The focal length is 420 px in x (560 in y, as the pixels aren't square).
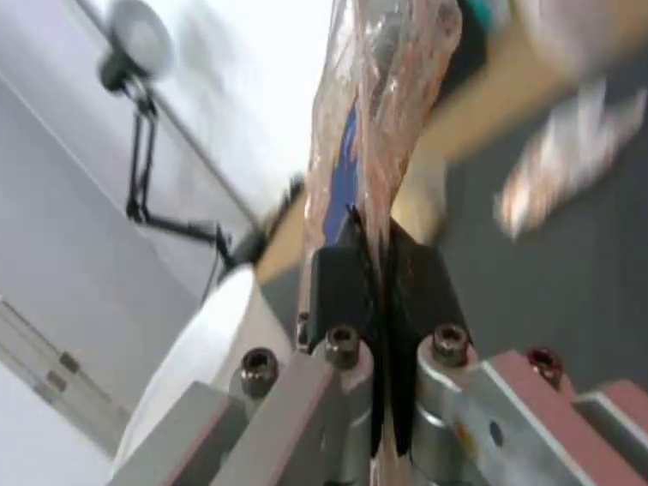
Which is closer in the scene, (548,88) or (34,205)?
(548,88)

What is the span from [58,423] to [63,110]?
633 mm

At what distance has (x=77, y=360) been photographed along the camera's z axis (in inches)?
42.01

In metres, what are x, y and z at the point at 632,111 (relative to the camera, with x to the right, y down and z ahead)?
(0.249, -0.080, 0.327)

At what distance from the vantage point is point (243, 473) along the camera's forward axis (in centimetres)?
6.4

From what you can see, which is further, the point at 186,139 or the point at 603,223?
the point at 186,139

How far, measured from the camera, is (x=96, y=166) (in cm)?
124.5

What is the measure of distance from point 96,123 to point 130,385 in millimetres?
546

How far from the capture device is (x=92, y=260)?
119.3cm

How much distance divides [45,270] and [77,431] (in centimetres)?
33.4

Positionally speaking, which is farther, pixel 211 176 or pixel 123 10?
pixel 211 176

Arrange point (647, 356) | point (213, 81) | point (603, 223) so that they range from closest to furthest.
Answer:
point (647, 356)
point (603, 223)
point (213, 81)

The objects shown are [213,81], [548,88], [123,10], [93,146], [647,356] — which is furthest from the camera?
[93,146]

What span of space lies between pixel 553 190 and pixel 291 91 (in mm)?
667

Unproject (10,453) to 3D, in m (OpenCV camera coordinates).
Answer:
(-0.648, 0.326, 0.870)

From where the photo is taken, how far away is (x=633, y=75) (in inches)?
13.75

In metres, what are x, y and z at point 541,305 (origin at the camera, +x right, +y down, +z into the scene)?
(0.153, 0.033, 0.288)

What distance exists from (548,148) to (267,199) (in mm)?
830

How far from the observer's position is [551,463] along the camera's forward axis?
0.207 feet

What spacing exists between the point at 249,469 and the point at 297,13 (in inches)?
32.49

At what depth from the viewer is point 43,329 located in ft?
3.384

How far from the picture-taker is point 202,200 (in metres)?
1.154

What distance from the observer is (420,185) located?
0.455 m
